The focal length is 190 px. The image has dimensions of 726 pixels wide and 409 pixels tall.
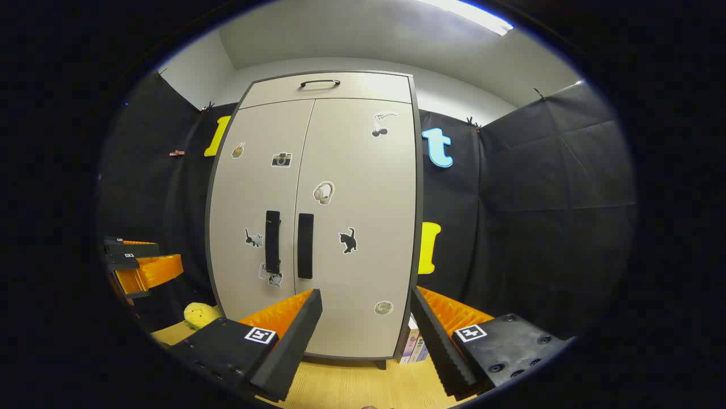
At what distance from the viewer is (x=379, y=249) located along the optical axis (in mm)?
347

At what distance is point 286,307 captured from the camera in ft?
0.341

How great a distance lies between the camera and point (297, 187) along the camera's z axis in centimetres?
35.8

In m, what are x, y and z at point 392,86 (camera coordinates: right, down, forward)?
(0.079, -0.361, 0.391)

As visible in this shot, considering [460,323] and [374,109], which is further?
[374,109]

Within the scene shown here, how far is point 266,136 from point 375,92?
296mm

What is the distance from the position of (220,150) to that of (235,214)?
8.74 inches

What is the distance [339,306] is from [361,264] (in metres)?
0.122

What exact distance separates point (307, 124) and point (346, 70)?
0.254 metres

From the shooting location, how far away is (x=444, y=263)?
2.701ft

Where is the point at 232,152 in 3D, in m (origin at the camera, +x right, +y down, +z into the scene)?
(-0.341, -0.157, 0.369)

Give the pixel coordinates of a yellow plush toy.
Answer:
(199, 315)

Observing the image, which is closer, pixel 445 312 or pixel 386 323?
pixel 445 312

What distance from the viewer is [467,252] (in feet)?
2.725

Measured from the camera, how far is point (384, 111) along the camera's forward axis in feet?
1.240

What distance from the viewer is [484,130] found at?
86.2cm

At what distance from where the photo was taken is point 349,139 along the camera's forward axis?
1.214ft

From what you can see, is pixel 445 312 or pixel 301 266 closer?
pixel 445 312
